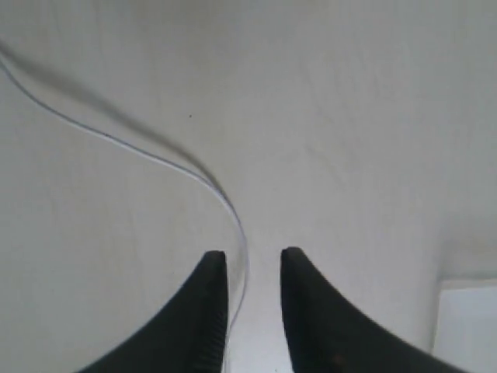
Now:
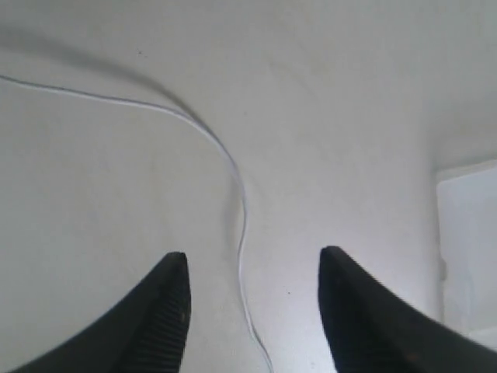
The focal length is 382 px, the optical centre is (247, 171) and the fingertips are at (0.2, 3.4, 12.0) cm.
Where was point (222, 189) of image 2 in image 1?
[230, 257]
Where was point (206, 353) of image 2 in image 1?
out of view
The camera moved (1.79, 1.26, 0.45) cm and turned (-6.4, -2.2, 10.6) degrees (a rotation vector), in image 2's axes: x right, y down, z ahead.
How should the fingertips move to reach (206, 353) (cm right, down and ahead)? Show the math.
In image 1: out of view, so can't triangulate
Depth by eye ≈ 22.3 cm
Right of the camera = (x - centre x) * depth / focal length = (206 - 247) * 22.3 / 382 = -2.4 cm
Down from the camera = (y - centre y) * depth / focal length = (353 - 171) * 22.3 / 382 = 10.6 cm
Offset = (right, down, depth) - fingertips = (-2.4, 10.6, 22.3) - (0.2, 3.4, 12.0) = (-2.6, 7.2, 10.3) cm
Would closing now pinch that exact spot? no
